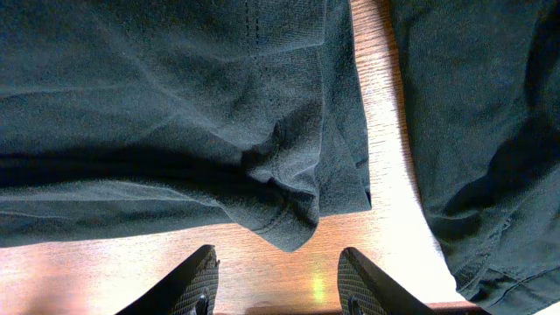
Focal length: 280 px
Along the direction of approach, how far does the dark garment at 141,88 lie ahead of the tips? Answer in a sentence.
Only counting the approach direction, the dark garment at 141,88 is forward of the fingertip plane by 65 millimetres.
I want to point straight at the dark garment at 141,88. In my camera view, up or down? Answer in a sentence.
To face the dark garment at 141,88 head-on, the arm should shift in its camera frame up.
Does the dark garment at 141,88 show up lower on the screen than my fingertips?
No.
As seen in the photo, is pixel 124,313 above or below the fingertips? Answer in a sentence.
Pixel 124,313 appears below the fingertips in the photo.
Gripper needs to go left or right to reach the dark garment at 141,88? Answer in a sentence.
To bring the tool in line with the dark garment at 141,88, nudge it left.
